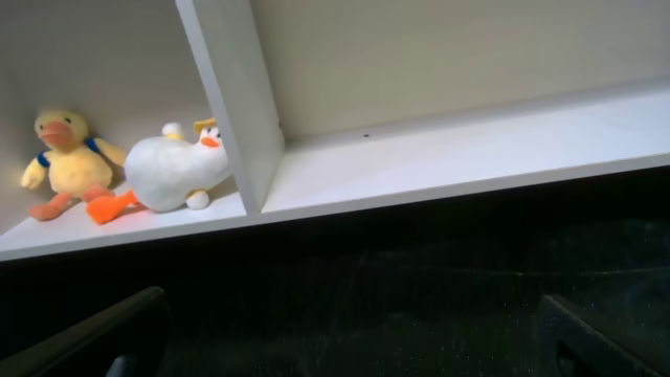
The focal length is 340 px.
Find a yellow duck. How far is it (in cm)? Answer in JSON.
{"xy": [80, 171], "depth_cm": 41.4}
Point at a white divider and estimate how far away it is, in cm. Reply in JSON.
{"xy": [217, 20], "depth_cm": 28.1}
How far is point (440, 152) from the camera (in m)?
0.366
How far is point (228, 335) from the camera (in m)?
0.318
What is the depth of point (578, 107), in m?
0.411
